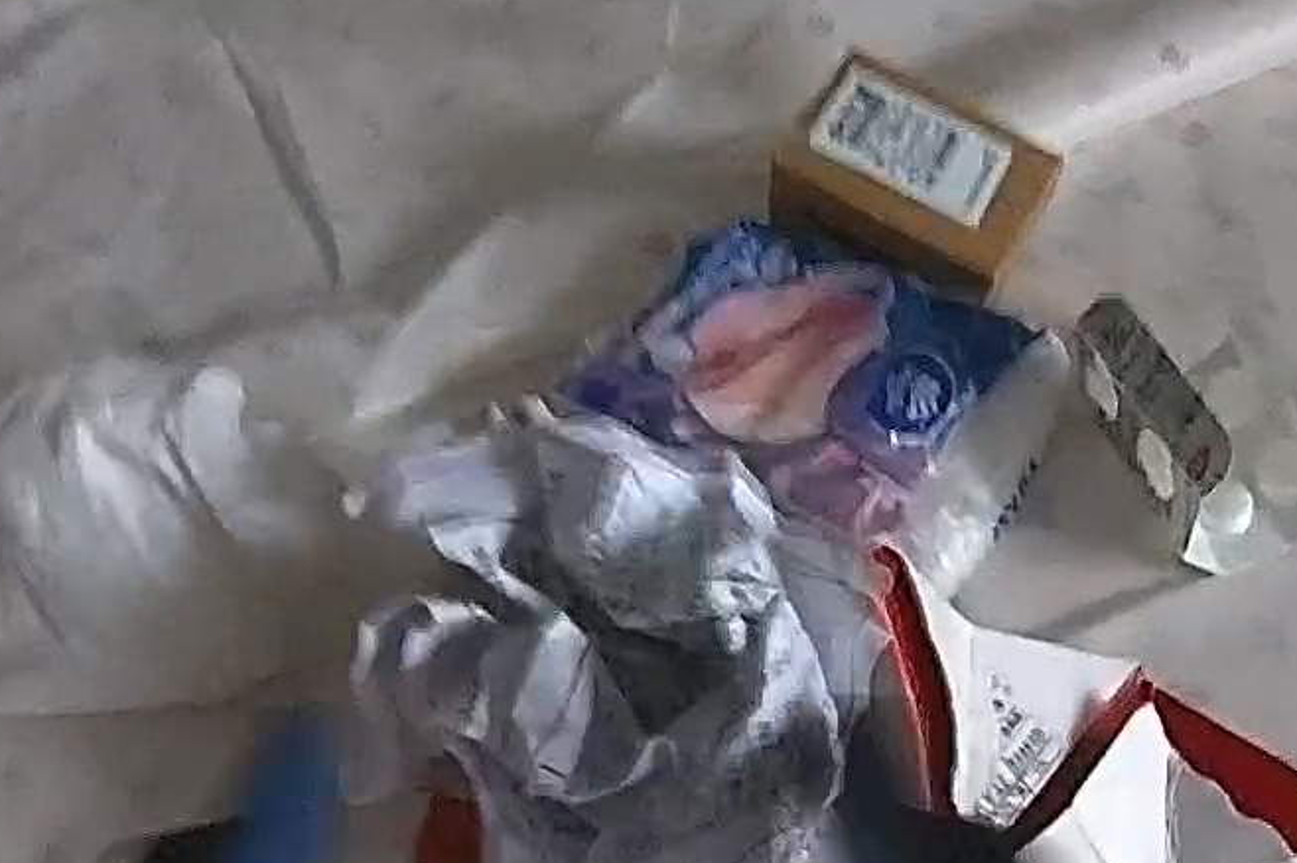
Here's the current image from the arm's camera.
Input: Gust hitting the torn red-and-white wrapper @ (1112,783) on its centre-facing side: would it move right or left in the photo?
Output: Right
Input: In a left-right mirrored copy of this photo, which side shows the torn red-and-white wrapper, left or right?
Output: Left
